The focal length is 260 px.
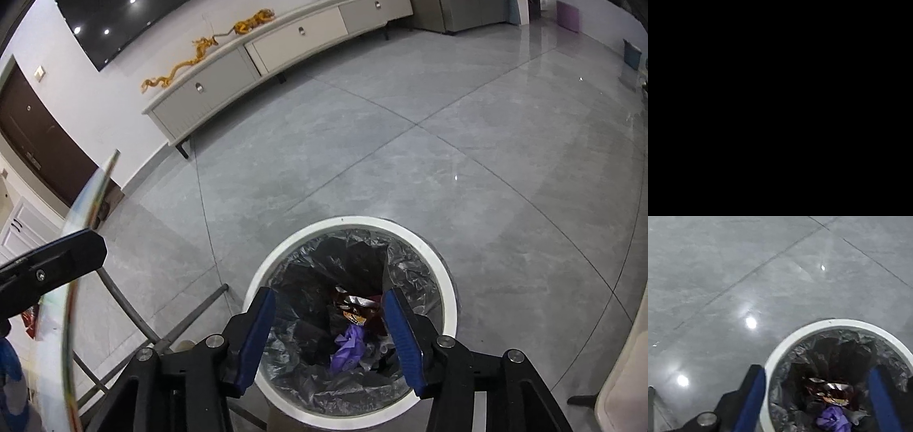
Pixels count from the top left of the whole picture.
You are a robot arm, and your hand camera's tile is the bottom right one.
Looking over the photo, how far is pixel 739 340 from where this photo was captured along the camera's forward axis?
65.7 centimetres

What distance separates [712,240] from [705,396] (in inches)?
21.01

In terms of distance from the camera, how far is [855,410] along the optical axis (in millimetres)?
420

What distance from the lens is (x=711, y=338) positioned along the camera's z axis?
0.66m

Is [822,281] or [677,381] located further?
[822,281]

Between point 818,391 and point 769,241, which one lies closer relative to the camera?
point 818,391

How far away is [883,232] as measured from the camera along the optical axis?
0.88 m

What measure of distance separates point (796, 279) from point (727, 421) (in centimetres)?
68.6

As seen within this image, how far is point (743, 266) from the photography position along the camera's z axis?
779 millimetres

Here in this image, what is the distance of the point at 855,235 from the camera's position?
859 millimetres

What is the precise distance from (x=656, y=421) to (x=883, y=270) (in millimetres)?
807

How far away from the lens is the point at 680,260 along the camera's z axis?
0.80 metres

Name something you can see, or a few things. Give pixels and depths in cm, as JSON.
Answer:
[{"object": "purple wrapper", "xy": [834, 421], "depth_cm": 39.3}, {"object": "brown snack packet", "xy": [828, 390], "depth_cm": 42.1}]

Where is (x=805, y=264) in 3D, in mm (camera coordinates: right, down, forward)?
(76, -187, 783)

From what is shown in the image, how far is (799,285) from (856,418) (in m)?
0.44

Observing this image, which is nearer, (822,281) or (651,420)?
(651,420)

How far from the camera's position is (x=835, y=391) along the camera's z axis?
1.369ft

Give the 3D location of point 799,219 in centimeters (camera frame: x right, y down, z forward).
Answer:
(6.3, -39.0, 89.7)
